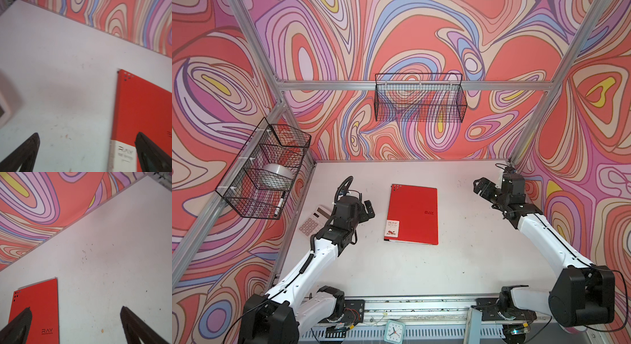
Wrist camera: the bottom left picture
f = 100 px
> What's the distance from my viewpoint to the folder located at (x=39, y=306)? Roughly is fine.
0.34 m
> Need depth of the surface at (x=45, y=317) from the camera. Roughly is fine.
0.32 m
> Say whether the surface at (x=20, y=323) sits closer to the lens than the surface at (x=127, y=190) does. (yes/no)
yes
